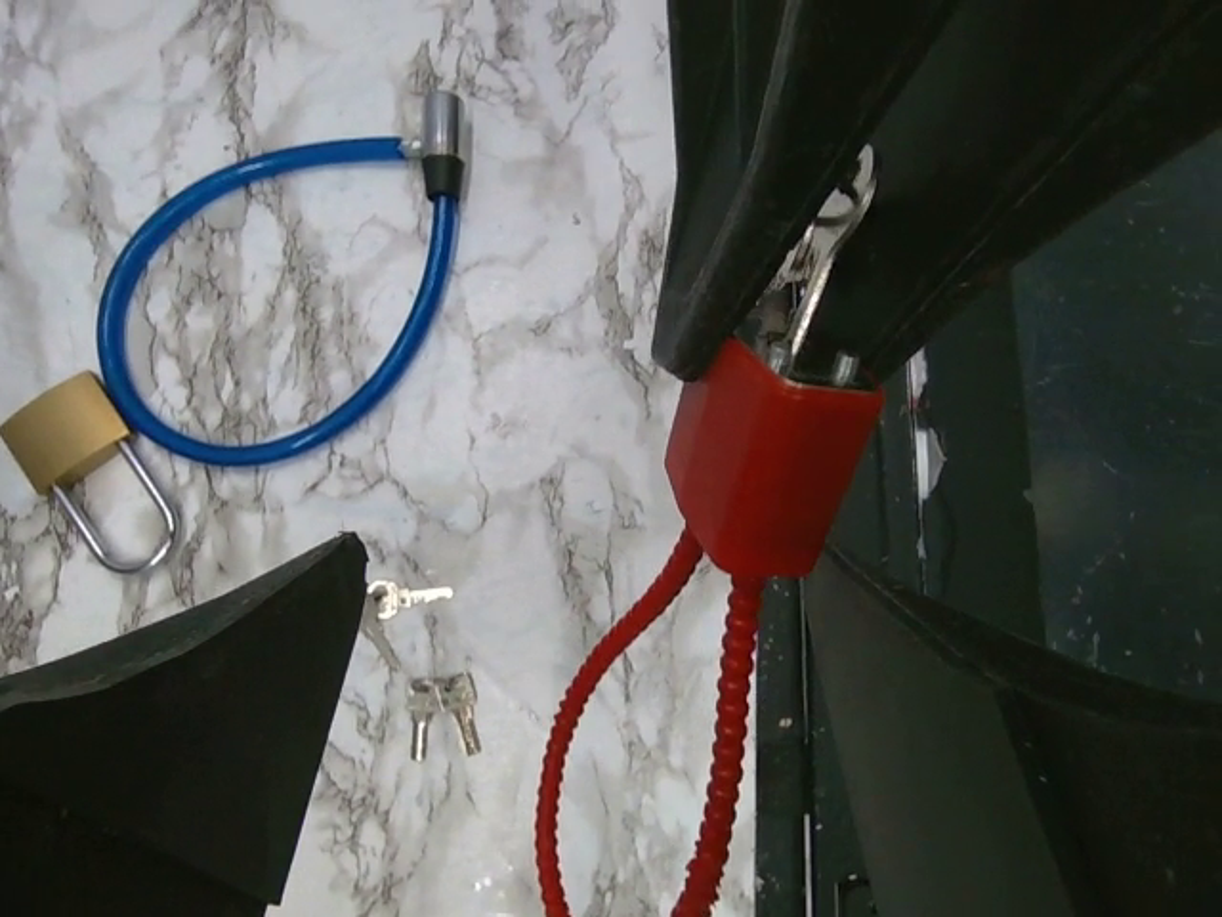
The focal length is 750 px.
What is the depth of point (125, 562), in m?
0.40
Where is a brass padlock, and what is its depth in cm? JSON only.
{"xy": [69, 430], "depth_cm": 39.8}
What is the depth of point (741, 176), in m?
0.09
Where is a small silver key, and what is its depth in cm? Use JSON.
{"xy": [461, 698], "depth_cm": 38.5}
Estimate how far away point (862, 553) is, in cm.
40.3
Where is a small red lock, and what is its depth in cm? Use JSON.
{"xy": [766, 447], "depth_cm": 9.7}
